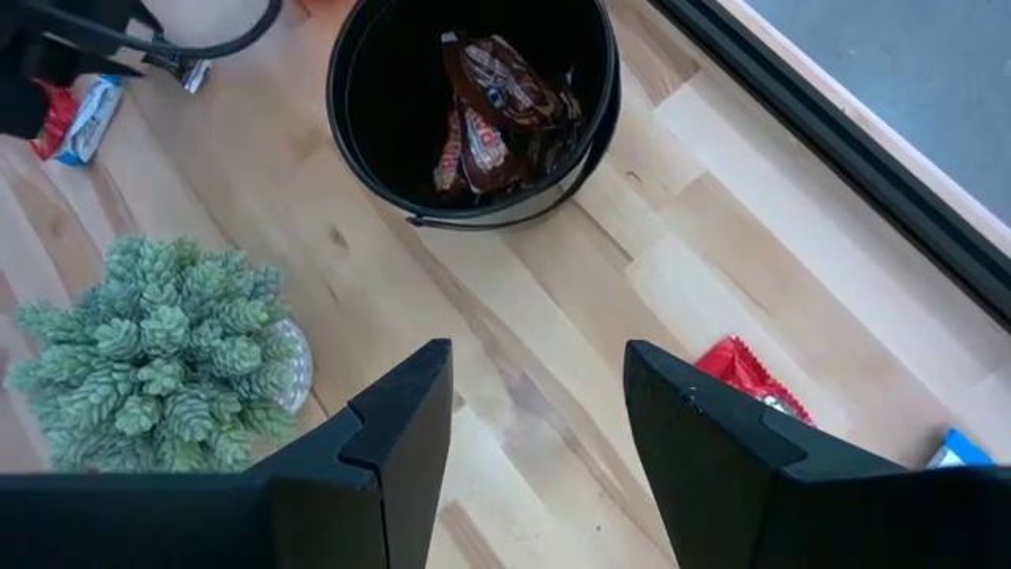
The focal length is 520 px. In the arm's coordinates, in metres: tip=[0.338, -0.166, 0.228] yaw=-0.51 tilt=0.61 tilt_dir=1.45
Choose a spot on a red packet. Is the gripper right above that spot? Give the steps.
Red packet: pixel (729, 362)
Spot straight below the gripper: (611, 378)
Gap right in the image: about 0.069 m
Gap up in the image: about 0.009 m
Image right, in the arm's axes = (cos(yaw), sin(yaw)) = (cos(-0.51), sin(-0.51)) = (0.873, -0.488)
Image up, in the arm's axes = (-sin(yaw), cos(yaw)) = (0.488, 0.873)
Move = gap right * image right + gap up * image up = 0.069 * (0.873, -0.488) + 0.009 * (0.488, 0.873) = (0.065, -0.026) m
Target = tip + move = (0.338, -0.166) + (0.065, -0.026) = (0.403, -0.192) m
Distance to move = sqrt(0.065^2 + (-0.026)^2) = 0.070 m
Lined up (within 0.02 m)? 0.070 >= 0.02, so no
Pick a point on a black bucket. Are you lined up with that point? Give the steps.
Black bucket: pixel (387, 84)
Spot straight below the gripper: (611, 378)
Gap right in the image: about -0.117 m
Gap up in the image: about 0.168 m
Image right, in the arm's axes = (cos(yaw), sin(yaw)) = (cos(-0.51), sin(-0.51)) = (0.873, -0.488)
Image up, in the arm's axes = (-sin(yaw), cos(yaw)) = (0.488, 0.873)
Move = gap right * image right + gap up * image up = -0.117 * (0.873, -0.488) + 0.168 * (0.488, 0.873) = (-0.020, 0.204) m
Target = tip + move = (0.338, -0.166) + (-0.020, 0.204) = (0.318, 0.038) m
Distance to move = sqrt((-0.020)^2 + 0.204^2) = 0.205 m
Lined up (within 0.02 m)? 0.205 >= 0.02, so no
